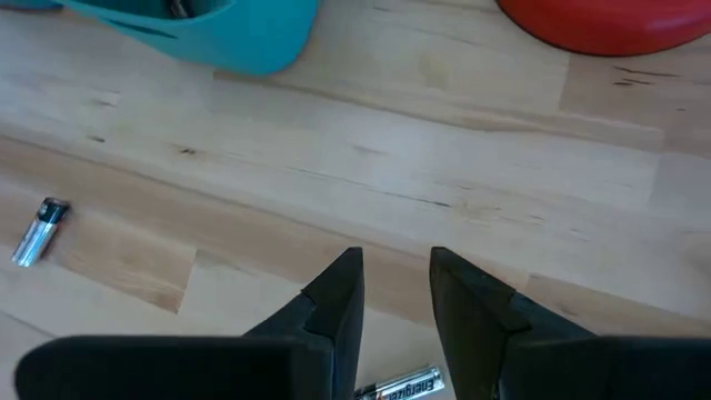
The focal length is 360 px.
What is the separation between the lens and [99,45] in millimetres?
268

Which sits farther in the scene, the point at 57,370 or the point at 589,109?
the point at 589,109

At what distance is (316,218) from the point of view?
8.51 inches

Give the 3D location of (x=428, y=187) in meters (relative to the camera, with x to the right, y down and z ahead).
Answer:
(0.038, -0.009, 0.204)

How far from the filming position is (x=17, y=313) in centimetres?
25.6

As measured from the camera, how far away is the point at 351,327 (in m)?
0.080

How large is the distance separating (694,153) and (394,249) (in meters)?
0.156

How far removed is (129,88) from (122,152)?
0.047 meters

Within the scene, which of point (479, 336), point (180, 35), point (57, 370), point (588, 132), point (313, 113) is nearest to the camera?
point (57, 370)

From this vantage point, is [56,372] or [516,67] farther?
[516,67]

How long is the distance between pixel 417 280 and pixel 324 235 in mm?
59

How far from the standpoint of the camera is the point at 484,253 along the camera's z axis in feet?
0.635

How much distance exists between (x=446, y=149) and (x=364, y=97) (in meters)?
0.058

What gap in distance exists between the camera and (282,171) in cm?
22.4

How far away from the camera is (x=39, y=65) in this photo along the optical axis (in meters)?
0.279

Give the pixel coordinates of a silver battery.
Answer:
(402, 388)

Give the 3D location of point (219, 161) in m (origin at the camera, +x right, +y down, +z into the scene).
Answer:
(-0.091, -0.027, 0.235)

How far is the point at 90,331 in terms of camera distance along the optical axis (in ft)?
0.791
